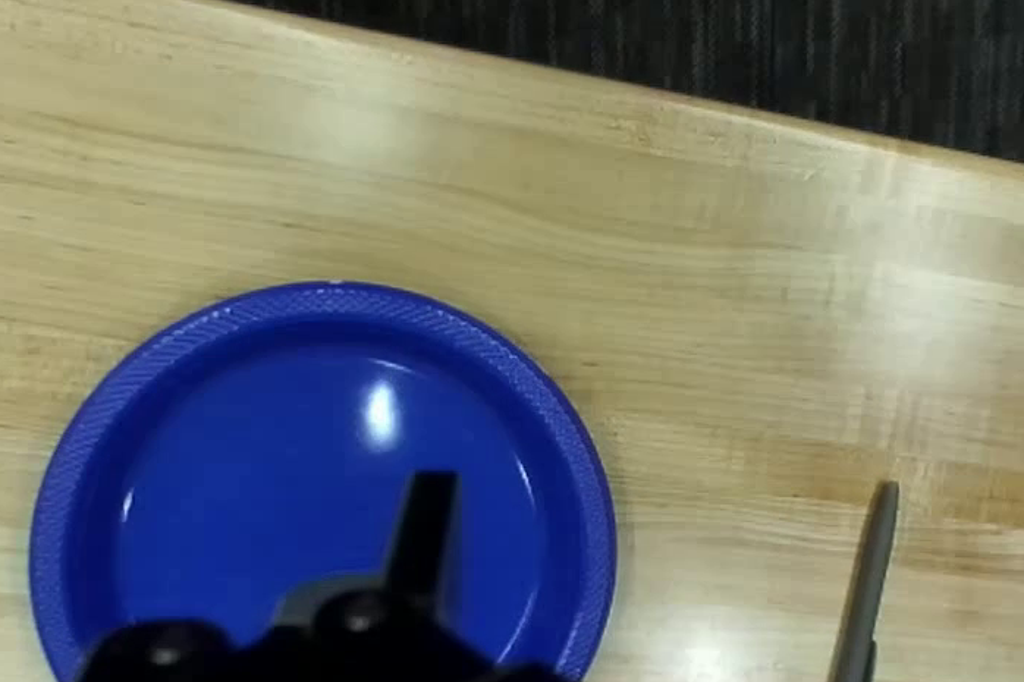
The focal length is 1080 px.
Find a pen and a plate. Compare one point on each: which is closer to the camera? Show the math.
Pen: at (861, 619), depth ≈ 47.6 cm
Plate: at (250, 465), depth ≈ 42.8 cm
Comparison: 42.8 < 47.6
Closer: plate
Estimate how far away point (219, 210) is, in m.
0.41
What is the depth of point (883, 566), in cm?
47.2
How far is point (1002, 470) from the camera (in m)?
0.48
